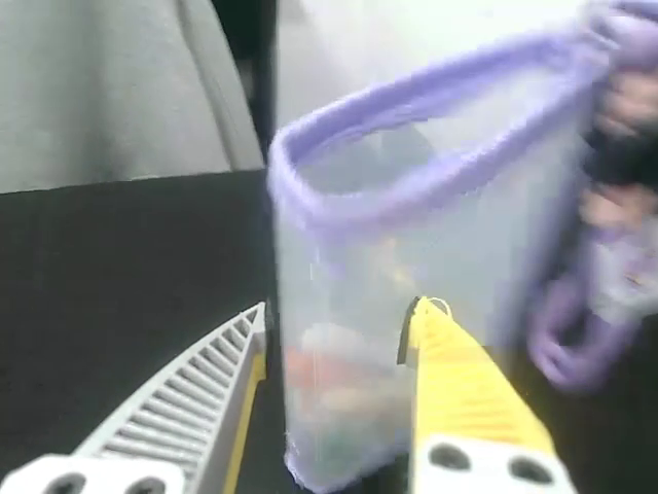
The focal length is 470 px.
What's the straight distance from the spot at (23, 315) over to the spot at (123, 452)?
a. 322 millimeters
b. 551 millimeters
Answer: a.
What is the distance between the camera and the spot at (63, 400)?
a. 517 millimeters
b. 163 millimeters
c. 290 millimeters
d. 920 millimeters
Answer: c.
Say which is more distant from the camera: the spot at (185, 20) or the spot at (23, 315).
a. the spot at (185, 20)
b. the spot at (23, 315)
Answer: a.
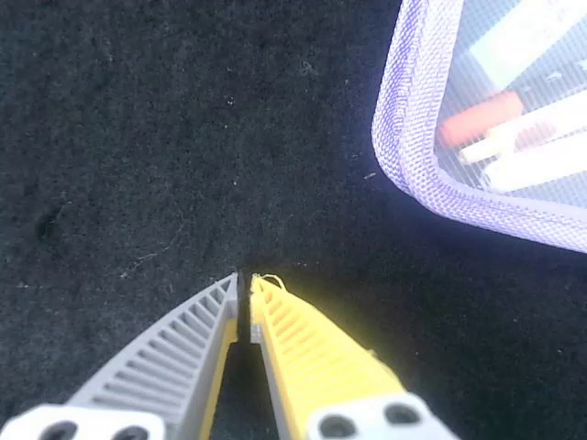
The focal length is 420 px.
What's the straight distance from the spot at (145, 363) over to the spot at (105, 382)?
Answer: 9 millimeters
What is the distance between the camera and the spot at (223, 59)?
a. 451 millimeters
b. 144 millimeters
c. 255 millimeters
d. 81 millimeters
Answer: b.
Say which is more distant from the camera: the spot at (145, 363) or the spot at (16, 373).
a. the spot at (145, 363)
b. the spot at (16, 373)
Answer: b.
